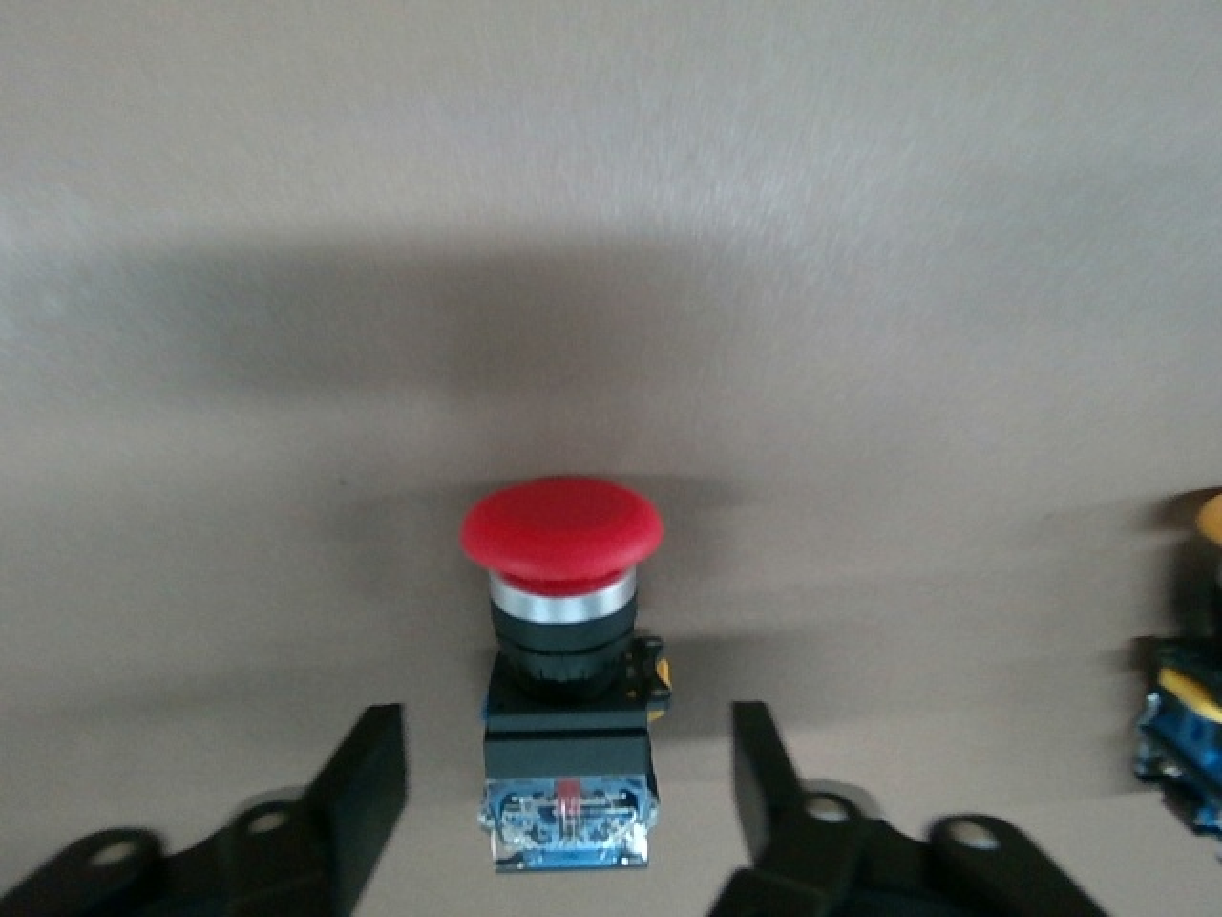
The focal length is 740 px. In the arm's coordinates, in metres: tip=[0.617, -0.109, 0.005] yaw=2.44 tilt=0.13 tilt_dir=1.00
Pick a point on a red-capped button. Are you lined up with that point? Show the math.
Red-capped button: pixel (566, 660)
Spot straight below the gripper: (566, 730)
Offset right in the image ≈ 0.002 m
Offset up in the image ≈ 0.028 m
Image right, in the arm's axes = (cos(yaw), sin(yaw)) = (cos(2.44), sin(2.44)) = (-0.764, 0.645)
Image up, in the arm's axes = (-sin(yaw), cos(yaw)) = (-0.645, -0.764)
Move = offset right · image right + offset up · image up = 0.002 · (-0.764, 0.645) + 0.028 · (-0.645, -0.764) = (-0.020, -0.020) m
Goal = tip + move = (0.617, -0.109) + (-0.020, -0.020) = (0.597, -0.129) m
Length of the move = √((-0.020)² + (-0.020)²) = 0.028 m
Lined up (within 0.02 m)? 0.028 ≥ 0.02, so no
